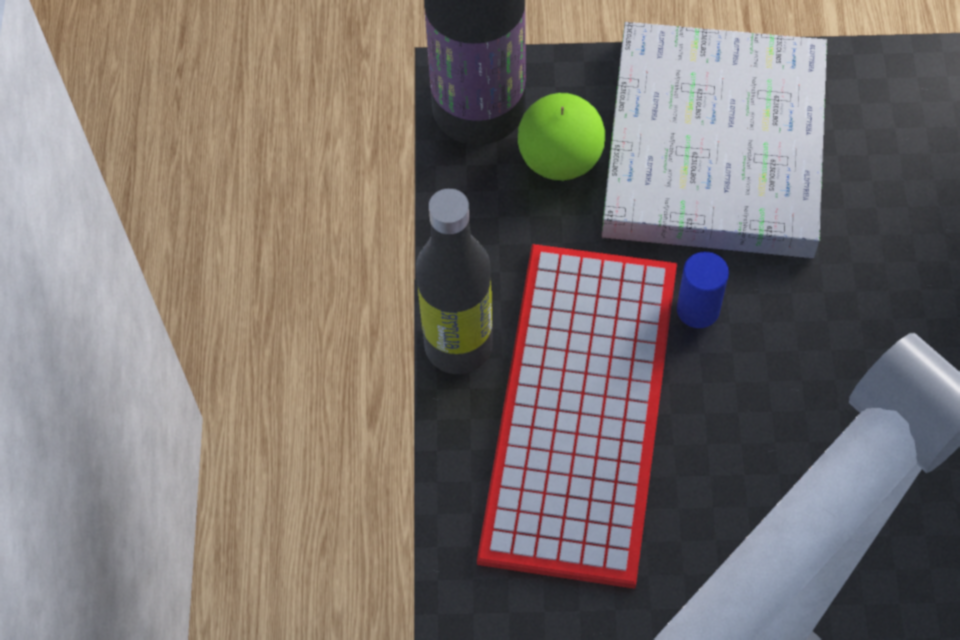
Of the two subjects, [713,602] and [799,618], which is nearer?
[713,602]

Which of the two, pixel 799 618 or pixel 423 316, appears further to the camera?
pixel 423 316

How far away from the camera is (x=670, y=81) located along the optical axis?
5.033 feet

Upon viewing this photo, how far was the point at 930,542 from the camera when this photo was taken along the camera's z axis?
4.446ft

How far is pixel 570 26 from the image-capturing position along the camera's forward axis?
8.867 feet

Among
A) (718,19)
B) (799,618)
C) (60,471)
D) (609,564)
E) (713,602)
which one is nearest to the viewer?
(713,602)

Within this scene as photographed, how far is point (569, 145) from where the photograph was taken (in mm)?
1467

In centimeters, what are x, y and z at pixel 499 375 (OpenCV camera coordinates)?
(1.7, 4.8, 143.4)

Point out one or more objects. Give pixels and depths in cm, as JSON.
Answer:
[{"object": "cylinder", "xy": [702, 289], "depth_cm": 138.9}, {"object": "box", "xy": [717, 140], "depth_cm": 150.3}]

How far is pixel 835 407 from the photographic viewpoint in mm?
1413

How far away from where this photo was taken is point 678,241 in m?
1.484

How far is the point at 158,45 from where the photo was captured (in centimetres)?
270.2

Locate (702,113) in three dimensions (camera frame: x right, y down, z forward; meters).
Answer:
(0.205, -0.190, 1.517)

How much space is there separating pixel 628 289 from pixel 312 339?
106.7 cm

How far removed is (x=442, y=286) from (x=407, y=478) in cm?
106.8

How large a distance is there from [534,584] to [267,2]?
5.341ft

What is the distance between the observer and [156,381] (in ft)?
6.808

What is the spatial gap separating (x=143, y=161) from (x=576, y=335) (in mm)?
1345
